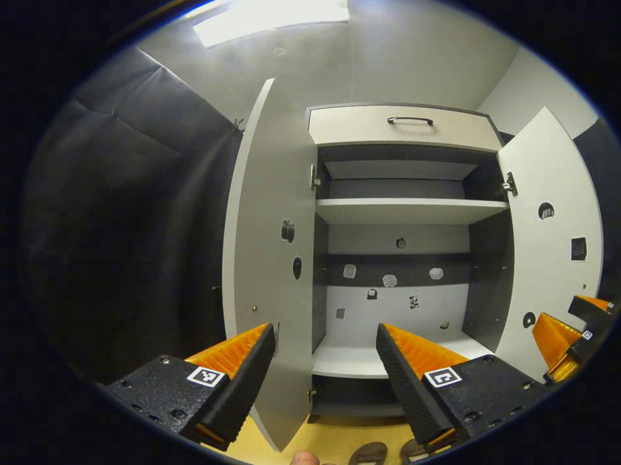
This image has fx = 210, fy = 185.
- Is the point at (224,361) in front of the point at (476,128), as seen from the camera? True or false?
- true
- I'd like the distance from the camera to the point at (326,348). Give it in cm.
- I'd say 54.0 centimeters.
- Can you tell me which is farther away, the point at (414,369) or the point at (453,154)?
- Probably the point at (453,154).
